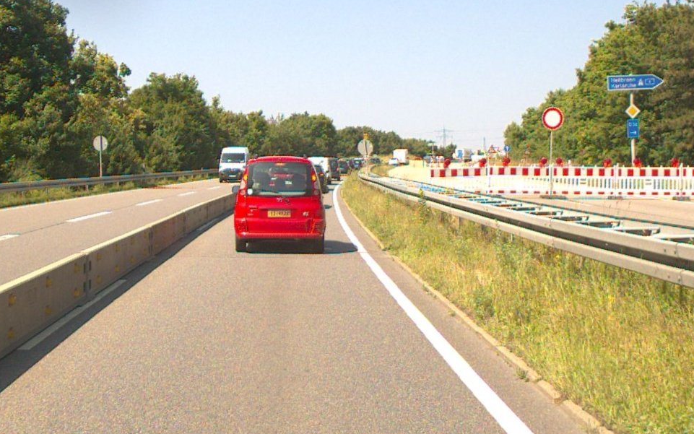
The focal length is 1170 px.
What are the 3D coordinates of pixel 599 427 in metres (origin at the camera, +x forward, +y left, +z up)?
(6.94, -1.47, -1.17)

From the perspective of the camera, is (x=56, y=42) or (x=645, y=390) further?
(x=56, y=42)

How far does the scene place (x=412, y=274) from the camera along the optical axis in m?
16.7

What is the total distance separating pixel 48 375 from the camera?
856cm

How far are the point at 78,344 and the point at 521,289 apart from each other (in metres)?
4.08

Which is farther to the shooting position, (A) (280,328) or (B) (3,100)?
(B) (3,100)

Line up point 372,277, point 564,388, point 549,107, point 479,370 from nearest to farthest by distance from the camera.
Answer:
point 564,388
point 479,370
point 372,277
point 549,107

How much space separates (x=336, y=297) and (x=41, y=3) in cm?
5674

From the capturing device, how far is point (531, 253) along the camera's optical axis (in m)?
14.5

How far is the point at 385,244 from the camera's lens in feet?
72.6

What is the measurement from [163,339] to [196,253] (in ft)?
33.2

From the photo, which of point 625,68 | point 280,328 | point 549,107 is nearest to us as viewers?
point 280,328

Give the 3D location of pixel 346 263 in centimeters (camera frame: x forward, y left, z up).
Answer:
(1860, 1, -70)

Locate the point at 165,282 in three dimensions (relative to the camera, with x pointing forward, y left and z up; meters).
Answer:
(15.20, 2.38, -0.82)

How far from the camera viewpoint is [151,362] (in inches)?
360

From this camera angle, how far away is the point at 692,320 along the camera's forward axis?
868cm

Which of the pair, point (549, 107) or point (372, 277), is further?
point (549, 107)

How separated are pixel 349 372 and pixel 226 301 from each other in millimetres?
4643

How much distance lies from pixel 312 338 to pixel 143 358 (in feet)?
6.02

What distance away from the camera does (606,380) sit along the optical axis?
7545mm

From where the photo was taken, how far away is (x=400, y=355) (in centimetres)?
964

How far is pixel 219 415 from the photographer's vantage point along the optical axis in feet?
23.5

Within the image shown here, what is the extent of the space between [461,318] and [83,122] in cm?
6200
